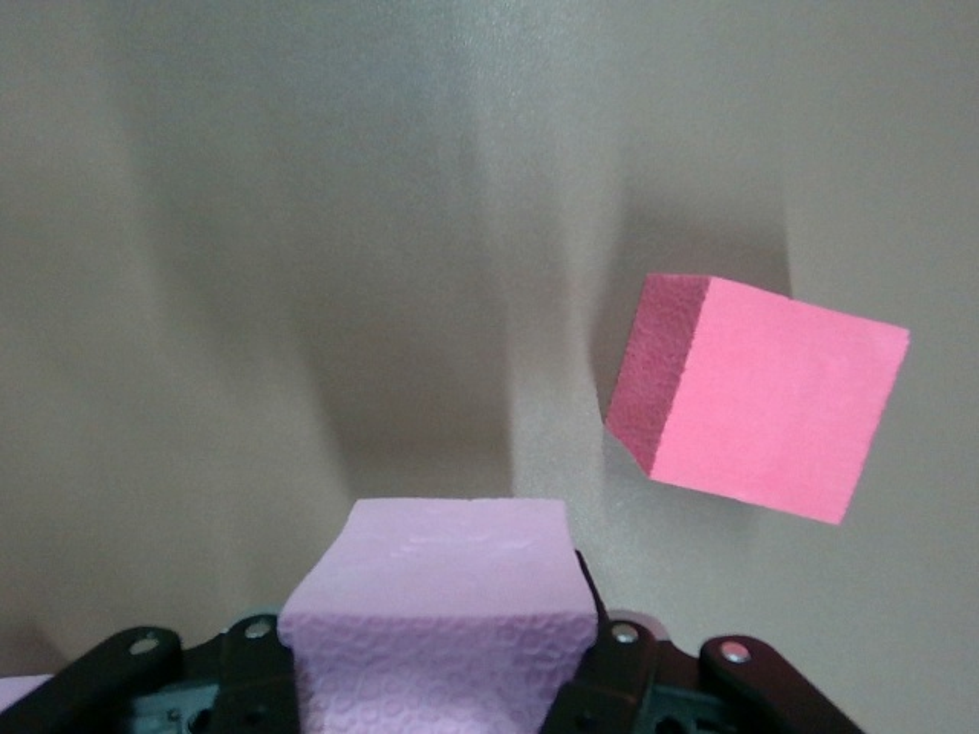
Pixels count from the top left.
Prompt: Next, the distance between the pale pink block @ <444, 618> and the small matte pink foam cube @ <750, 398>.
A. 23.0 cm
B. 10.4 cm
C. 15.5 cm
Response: B.

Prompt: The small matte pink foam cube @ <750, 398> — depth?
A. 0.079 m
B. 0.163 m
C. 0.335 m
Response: B.

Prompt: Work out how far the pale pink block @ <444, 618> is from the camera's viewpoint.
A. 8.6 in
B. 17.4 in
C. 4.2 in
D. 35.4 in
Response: C.

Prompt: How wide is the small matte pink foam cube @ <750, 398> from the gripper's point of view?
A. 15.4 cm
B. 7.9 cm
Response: B.

